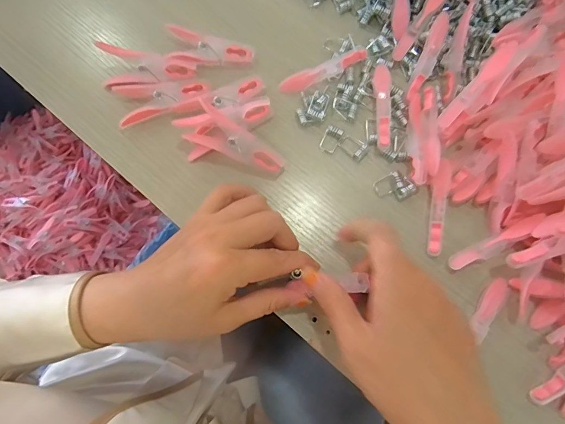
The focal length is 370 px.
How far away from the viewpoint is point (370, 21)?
1.119ft

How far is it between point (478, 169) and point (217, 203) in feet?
0.678

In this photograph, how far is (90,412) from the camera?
233mm

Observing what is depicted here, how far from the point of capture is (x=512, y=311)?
281mm

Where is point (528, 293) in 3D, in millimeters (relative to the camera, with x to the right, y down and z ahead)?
(185, 62, 281)

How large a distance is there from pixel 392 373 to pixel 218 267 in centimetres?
11.5

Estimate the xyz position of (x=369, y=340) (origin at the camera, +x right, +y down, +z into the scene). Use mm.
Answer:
(50, 74, 215)

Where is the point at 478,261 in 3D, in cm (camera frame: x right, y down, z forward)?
(15.1, 3.8, 28.6)

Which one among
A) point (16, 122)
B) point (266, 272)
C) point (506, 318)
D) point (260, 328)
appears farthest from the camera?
point (16, 122)

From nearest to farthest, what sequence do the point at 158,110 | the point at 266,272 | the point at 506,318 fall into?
1. the point at 266,272
2. the point at 506,318
3. the point at 158,110

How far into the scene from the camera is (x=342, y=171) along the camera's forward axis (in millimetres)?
310

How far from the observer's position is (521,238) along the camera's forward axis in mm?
279

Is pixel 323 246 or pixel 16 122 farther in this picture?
pixel 16 122

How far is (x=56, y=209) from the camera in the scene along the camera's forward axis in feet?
2.414

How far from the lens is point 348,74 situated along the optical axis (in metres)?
0.324

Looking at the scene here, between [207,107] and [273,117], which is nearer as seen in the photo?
[207,107]

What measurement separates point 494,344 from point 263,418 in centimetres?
22.6

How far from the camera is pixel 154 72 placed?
1.028 feet

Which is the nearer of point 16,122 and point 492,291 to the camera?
point 492,291

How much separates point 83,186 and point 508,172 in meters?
0.743

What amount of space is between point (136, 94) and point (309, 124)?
0.489 ft

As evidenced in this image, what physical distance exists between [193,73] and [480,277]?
0.287 metres

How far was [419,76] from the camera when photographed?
0.313 metres
